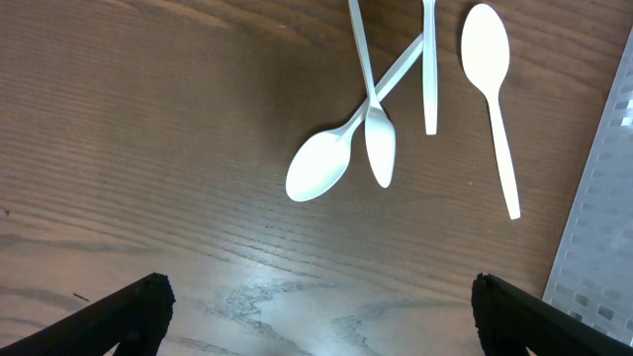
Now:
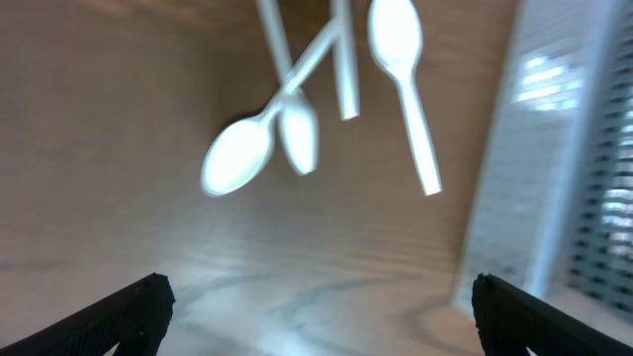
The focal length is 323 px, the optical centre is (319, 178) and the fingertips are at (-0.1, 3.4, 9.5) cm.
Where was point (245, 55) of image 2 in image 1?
[331, 69]
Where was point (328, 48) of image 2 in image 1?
[413, 65]
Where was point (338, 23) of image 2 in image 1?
[424, 40]
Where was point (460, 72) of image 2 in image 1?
[557, 91]
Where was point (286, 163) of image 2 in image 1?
[364, 176]
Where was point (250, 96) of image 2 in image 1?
[333, 108]
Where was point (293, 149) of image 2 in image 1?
[373, 163]
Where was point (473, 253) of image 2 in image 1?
[559, 288]
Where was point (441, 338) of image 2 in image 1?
out of view
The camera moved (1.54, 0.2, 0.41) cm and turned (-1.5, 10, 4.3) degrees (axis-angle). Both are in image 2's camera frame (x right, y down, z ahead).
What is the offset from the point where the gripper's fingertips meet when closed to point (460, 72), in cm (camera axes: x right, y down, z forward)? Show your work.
In image 1: (557, 91)
Lens distortion: small, but the point shifts too little to triangulate reliably
Estimated depth: about 27.7 cm
Right of the camera: about 12.3 cm
Down from the camera: about -9.2 cm
From the fingertips = (right, down, depth) - fingertips = (12.3, -9.2, 27.7) - (-0.1, 3.4, 9.5) = (12.4, -12.6, 18.2) cm
If I closed now, would that point be between the fingertips? no
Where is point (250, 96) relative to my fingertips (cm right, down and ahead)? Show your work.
In image 1: (333, 108)
Lens distortion: small
Corrected for the turn = (333, 108) rotated by (1.5, -10, -4.3) degrees = (271, 100)
Disparity in x = 271 - 250 = 21 px
Pixels from centre = 271 - 319 = -48 px
Depth = (focal length * move right - pixels from centre * move ahead) / disparity = (323 * 1.54 - (-48) * 0.41) / 21 = (497.42 - (-19.68)) / 21 = 517.1 / 21 = 24.6 cm
Right of the camera = (x - centre x) * depth / focal length = (250 - 319) * 24.6 / 323 = -5.3 cm
Down from the camera = (y - centre y) * depth / focal length = (96 - 178) * 24.6 / 323 = -6.2 cm
From the fingertips = (right, down, depth) - fingertips = (-5.3, -6.2, 24.6) - (-0.1, 3.4, 9.5) = (-5.2, -9.6, 15.1) cm
If I closed now, would that point be between the fingertips? no
